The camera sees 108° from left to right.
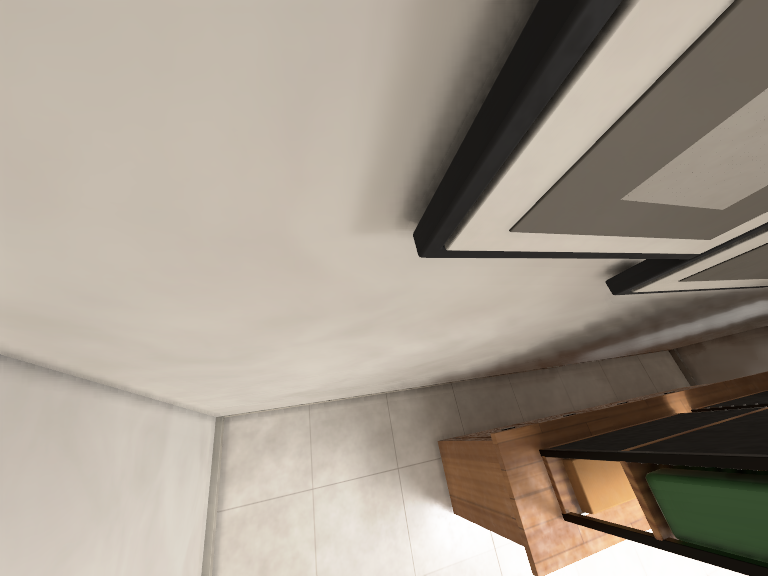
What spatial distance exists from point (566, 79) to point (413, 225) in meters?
0.222

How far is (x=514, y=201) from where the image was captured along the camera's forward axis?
270 millimetres

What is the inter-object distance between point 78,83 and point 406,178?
0.260 meters

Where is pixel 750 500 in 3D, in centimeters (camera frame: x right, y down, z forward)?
(109.1, 63.3, 82.4)

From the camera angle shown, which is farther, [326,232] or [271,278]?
[271,278]

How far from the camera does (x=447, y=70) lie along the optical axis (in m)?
0.216

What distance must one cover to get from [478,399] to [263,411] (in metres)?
1.742

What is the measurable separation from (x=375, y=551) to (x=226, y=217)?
228.1 centimetres

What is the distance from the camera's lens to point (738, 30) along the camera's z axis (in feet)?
0.529

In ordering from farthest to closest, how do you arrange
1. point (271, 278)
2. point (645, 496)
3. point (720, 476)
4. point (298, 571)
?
1. point (298, 571)
2. point (645, 496)
3. point (720, 476)
4. point (271, 278)

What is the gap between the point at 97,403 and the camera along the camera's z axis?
0.760 metres

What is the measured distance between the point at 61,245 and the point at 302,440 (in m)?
1.991

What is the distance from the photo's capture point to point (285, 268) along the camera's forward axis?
42.2cm

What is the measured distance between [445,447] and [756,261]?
1957 millimetres

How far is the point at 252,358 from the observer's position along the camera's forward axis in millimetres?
804

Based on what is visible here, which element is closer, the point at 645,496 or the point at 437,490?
the point at 645,496

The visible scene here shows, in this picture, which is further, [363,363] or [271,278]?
[363,363]

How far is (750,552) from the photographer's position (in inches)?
32.54

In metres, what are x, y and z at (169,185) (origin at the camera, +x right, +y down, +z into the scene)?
(-0.205, -0.098, 0.264)

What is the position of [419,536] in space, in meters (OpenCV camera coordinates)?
(0.238, 1.666, 1.855)

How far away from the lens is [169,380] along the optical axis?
0.864 m

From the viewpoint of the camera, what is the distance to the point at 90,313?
442 millimetres

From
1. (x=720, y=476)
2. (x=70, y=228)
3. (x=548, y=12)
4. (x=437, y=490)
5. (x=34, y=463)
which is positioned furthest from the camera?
(x=437, y=490)
